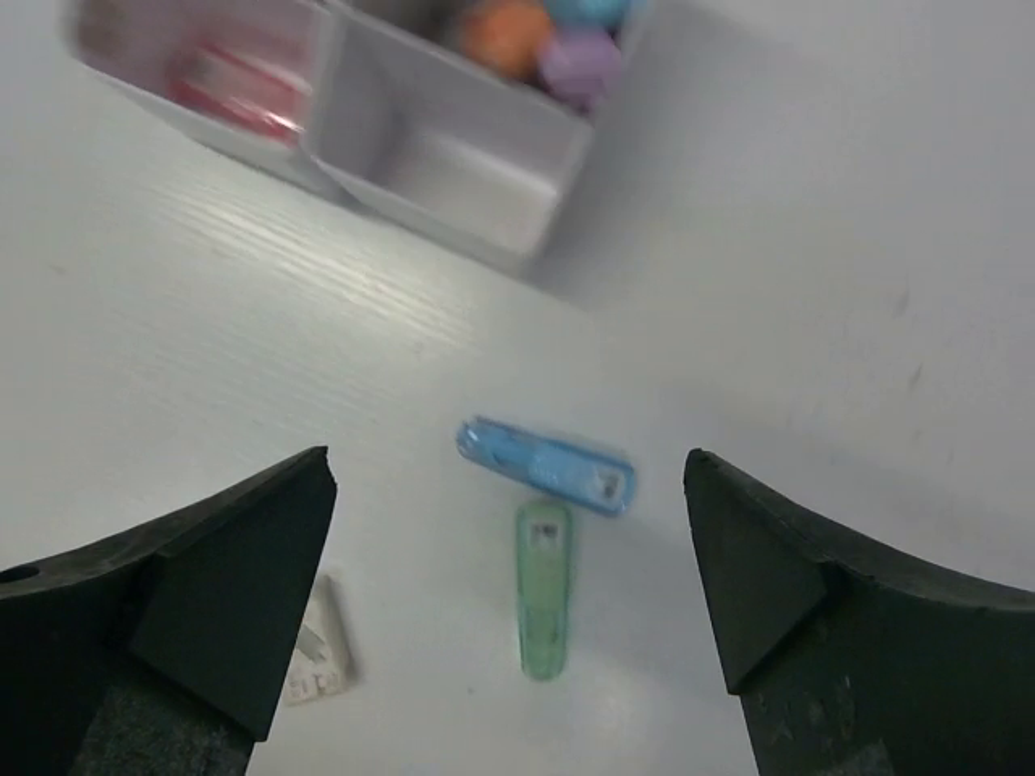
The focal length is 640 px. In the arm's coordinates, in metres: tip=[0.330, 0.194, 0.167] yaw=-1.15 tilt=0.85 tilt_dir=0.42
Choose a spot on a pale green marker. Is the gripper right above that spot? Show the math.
Pale green marker: at (544, 586)
Going straight down, the gripper lands at: (523, 417)
Error right in the image: about 0.010 m
Error up in the image: about -0.078 m
Image right, in the arm's axes = (cos(yaw), sin(yaw)) = (cos(-1.15), sin(-1.15)) = (0.408, -0.913)
Image up, in the arm's axes = (-sin(yaw), cos(yaw)) = (0.913, 0.408)
Move = error right * image right + error up * image up = 0.010 * (0.408, -0.913) + (-0.078) * (0.913, 0.408) = (-0.067, -0.041) m
Target = tip + move = (0.330, 0.194) + (-0.067, -0.041) = (0.263, 0.153) m
Distance to move = sqrt((-0.067)^2 + (-0.041)^2) = 0.079 m
Lined up (within 0.02 m)? 0.079 >= 0.02, so no
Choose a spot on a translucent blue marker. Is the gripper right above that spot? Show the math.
Translucent blue marker: at (545, 466)
Going straight down, the gripper lands at: (523, 417)
Error right in the image: about 0.011 m
Error up in the image: about -0.021 m
Image right, in the arm's axes = (cos(yaw), sin(yaw)) = (cos(-1.15), sin(-1.15)) = (0.408, -0.913)
Image up, in the arm's axes = (-sin(yaw), cos(yaw)) = (0.913, 0.408)
Move = error right * image right + error up * image up = 0.011 * (0.408, -0.913) + (-0.021) * (0.913, 0.408) = (-0.015, -0.019) m
Target = tip + move = (0.330, 0.194) + (-0.015, -0.019) = (0.315, 0.175) m
Distance to move = sqrt((-0.015)^2 + (-0.019)^2) = 0.024 m
Lined up (within 0.02 m)? 0.024 >= 0.02, so no
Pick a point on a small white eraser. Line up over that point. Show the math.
Small white eraser: at (319, 647)
Going straight down, the gripper lands at: (523, 417)
Error right in the image: about -0.094 m
Error up in the image: about -0.106 m
Image right, in the arm's axes = (cos(yaw), sin(yaw)) = (cos(-1.15), sin(-1.15)) = (0.408, -0.913)
Image up, in the arm's axes = (-sin(yaw), cos(yaw)) = (0.913, 0.408)
Move = error right * image right + error up * image up = -0.094 * (0.408, -0.913) + (-0.106) * (0.913, 0.408) = (-0.135, 0.043) m
Target = tip + move = (0.330, 0.194) + (-0.135, 0.043) = (0.195, 0.237) m
Distance to move = sqrt((-0.135)^2 + 0.043^2) = 0.142 m
Lined up before the move (within 0.02 m)? 0.142 >= 0.02, so no
